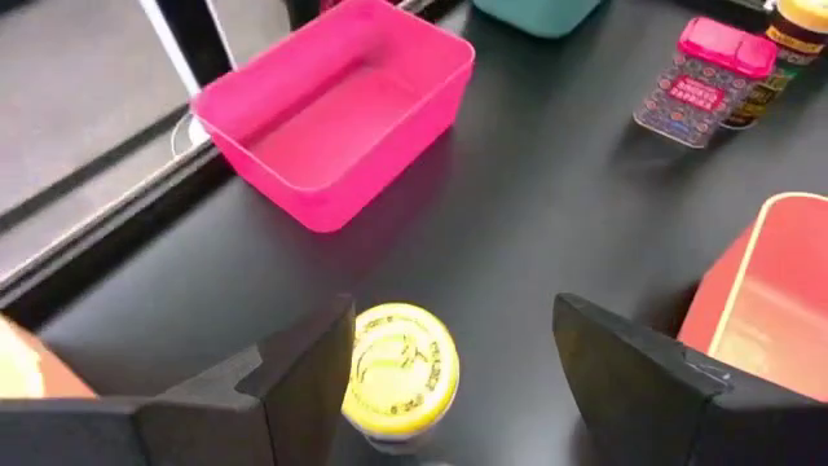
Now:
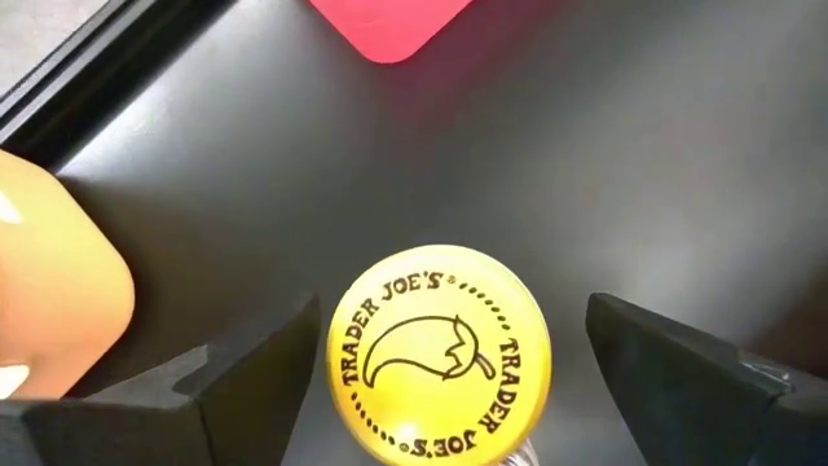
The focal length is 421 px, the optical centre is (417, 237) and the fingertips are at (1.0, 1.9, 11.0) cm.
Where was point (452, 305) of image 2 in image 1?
[401, 329]
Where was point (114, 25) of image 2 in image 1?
[112, 221]
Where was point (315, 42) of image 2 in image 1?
[268, 225]
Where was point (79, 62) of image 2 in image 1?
[79, 248]
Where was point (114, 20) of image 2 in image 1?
[112, 217]
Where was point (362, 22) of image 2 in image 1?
[304, 208]
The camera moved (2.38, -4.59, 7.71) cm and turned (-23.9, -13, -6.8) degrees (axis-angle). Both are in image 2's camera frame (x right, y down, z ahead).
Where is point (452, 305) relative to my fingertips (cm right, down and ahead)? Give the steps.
Match in image 1: (401, 329)
Lens distortion: small
Corrected for the turn = (401, 329) rotated by (23.9, 13, 6.8) degrees = (498, 154)
Parallax in y = 154 − 305 = -151 px
Pixels from centre = 154 − 237 = -83 px
Depth = (focal length × move down − pixels from centre × move ahead) / parallax = (421 × (-4.59) − (-83) × 7.71) / (-151) = (-1932.39 − (-639.93)) / (-151) = -1292.46 / (-151) = 8.6 cm
Right of the camera = (x − centre x) × depth / focal length = (452 − 417) × 8.6 / 421 = 0.7 cm
Down from the camera = (y − centre y) × depth / focal length = (305 − 237) × 8.6 / 421 = 1.4 cm
From the fingertips = (right, down, depth) − fingertips = (0.7, 1.4, 8.6) − (1.0, 1.9, 11.0) = (-0.3, -0.5, -2.4) cm
Between the fingers? maybe
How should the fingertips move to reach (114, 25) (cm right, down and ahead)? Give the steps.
Match in image 1: (112, 221)
Lens distortion: small
Corrected for the turn = (112, 221) rotated by (23.9, 13, 6.8) degrees = (228, 14)
Parallax in x = 228 − 114 = 114 px
Pixels from centre = 228 − 417 = -189 px
Depth = (focal length × move right − pixels from centre × move ahead) / parallax = (421 × 2.38 − (-189) × 7.71) / 114 = (1001.98 − (-1457.19)) / 114 = 2459.17 / 114 = 21.6 cm
Right of the camera ≈ -15.8 cm
Down from the camera ≈ -11.0 cm
From the fingertips = (right, down, depth) − fingertips = (-15.8, -11.0, 21.6) − (1.0, 1.9, 11.0) = (-16.8, -12.9, 10.6) cm
Between the fingers? no
